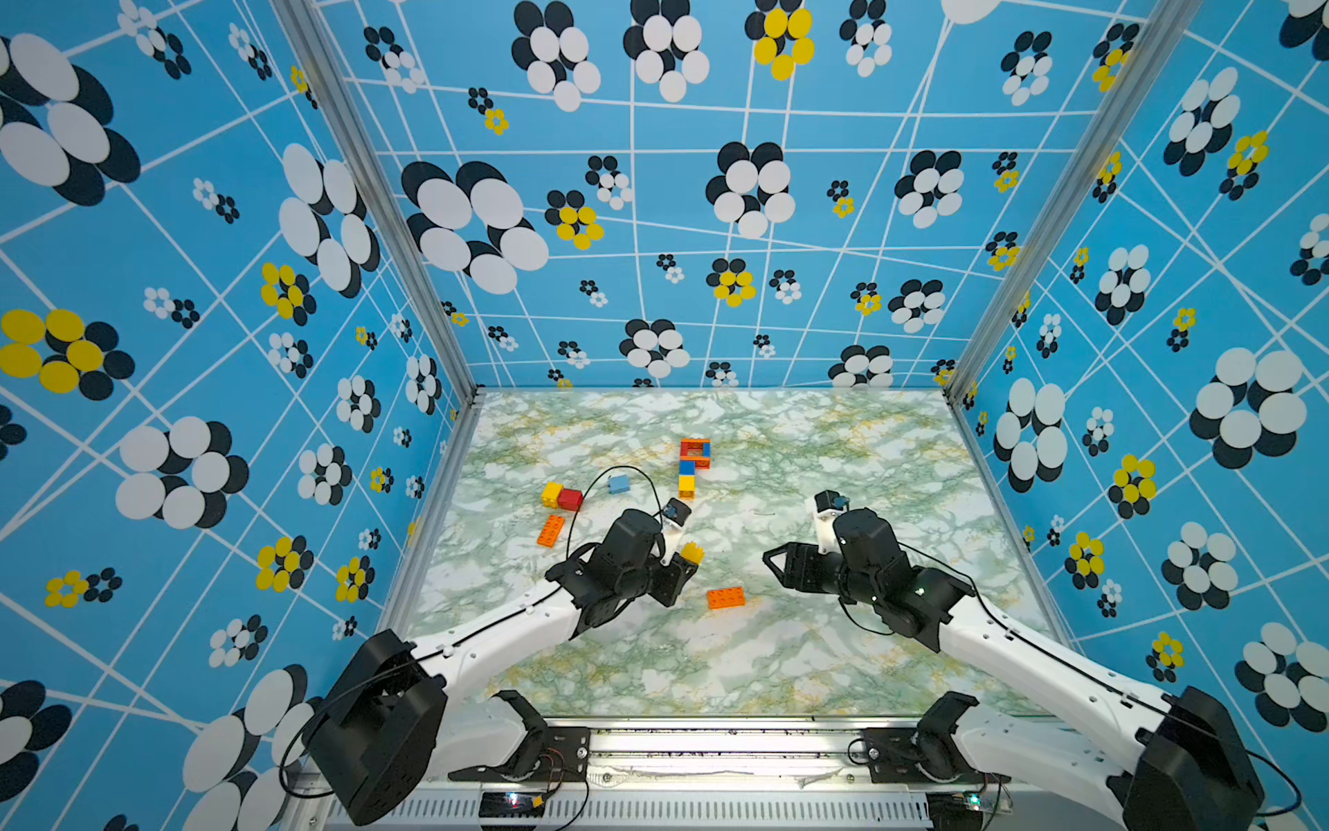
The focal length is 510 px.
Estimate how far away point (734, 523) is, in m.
0.999
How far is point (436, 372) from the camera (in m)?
1.131
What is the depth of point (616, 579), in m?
0.643
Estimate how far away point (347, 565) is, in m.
0.838
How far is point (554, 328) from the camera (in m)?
1.140
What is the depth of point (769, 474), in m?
1.075
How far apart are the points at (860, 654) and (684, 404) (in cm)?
63.6
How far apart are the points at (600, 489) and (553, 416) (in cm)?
24.0
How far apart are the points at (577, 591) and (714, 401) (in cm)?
69.7
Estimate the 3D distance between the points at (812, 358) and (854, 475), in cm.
29.7
